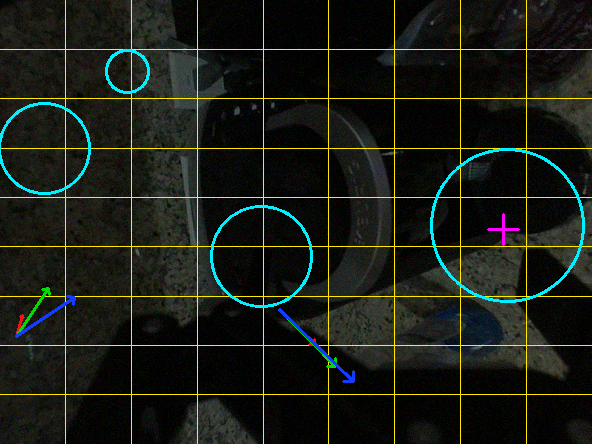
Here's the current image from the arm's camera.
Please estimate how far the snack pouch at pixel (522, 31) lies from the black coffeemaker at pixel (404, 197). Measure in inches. 7.7
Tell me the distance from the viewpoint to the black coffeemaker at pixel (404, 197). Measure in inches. 12.1
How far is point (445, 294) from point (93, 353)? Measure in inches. 16.9
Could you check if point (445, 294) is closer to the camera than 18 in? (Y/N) N
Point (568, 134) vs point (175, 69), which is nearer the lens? point (568, 134)
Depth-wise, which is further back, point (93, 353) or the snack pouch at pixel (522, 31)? point (93, 353)
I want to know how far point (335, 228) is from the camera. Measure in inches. 10.7
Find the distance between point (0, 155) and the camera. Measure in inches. 18.0
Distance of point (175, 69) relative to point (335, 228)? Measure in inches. 15.1
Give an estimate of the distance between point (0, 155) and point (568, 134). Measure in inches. 21.7
